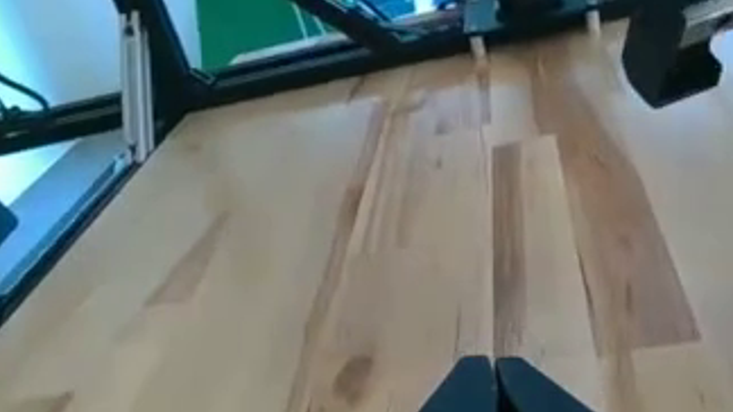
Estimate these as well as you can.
Q: Which one is more in the foreground, pixel column 643, row 331 or pixel column 281, row 297? Reply in plain English.
A: That's pixel column 643, row 331.
Q: Which one is more in the foreground, pixel column 589, row 37 or pixel column 96, row 139? Reply in plain English.
A: That's pixel column 589, row 37.
Q: Which one is more in the foreground, pixel column 476, row 324 or pixel column 503, row 114? Reply in plain English.
A: That's pixel column 476, row 324.
Q: Say the depth of pixel column 677, row 19. In mm, please. No need to be exact. Reply in plain English.
A: 191 mm from the camera.
Q: Between pixel column 643, row 331 and pixel column 503, row 114, what's the distance (mm)? No need to be exact. Reply in plain English.
A: Close to 275 mm.
